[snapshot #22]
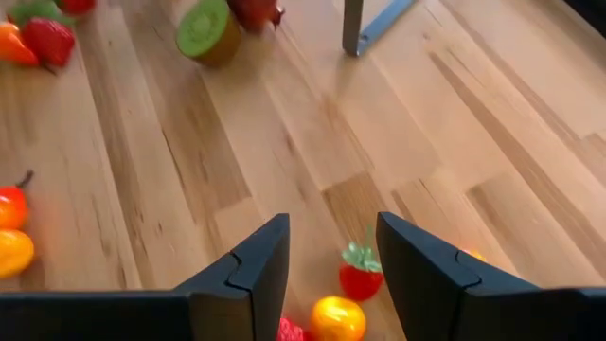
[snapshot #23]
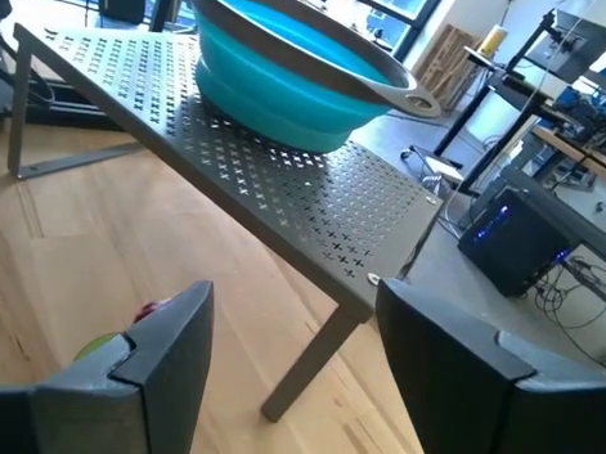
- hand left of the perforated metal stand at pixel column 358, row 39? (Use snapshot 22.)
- Yes
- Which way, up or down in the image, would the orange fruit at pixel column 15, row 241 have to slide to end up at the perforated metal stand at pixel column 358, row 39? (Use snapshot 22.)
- Up
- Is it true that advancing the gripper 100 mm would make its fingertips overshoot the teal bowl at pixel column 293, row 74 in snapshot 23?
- No
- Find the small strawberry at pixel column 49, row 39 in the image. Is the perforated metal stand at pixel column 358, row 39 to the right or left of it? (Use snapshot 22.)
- Right
